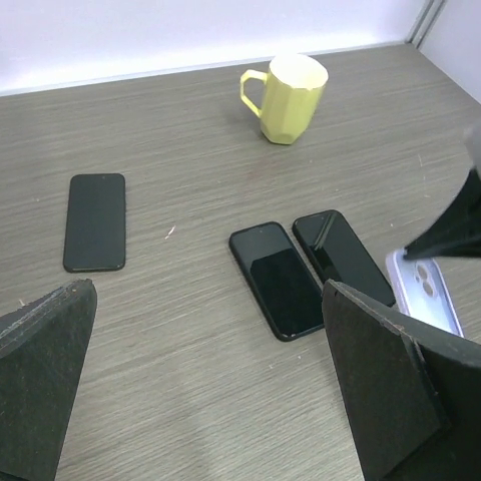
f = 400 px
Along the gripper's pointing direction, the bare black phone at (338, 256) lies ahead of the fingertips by 22.1 centimeters.
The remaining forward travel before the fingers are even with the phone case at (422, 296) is 12.2 centimeters.
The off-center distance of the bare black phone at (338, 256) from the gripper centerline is 15.7 centimeters to the right.
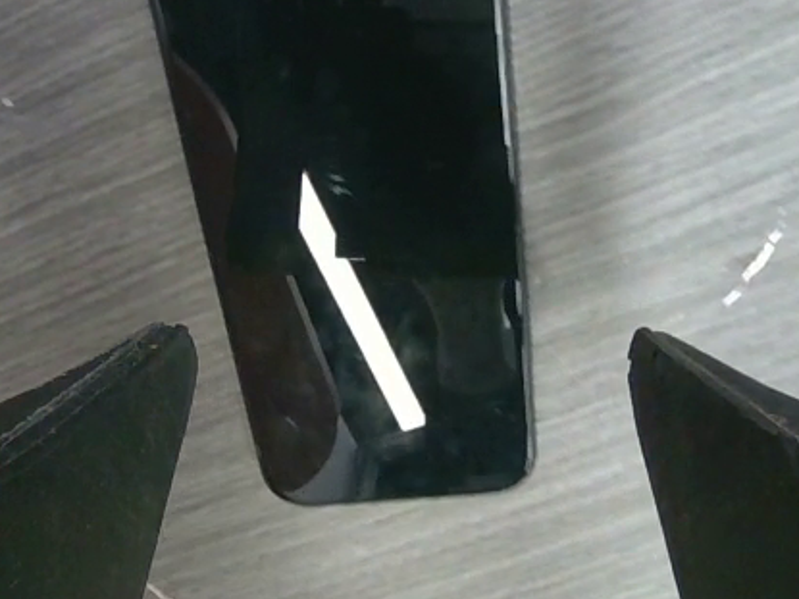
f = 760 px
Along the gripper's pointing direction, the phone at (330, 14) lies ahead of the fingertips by 5.3 centimeters.
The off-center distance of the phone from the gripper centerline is 1.6 centimeters to the left.
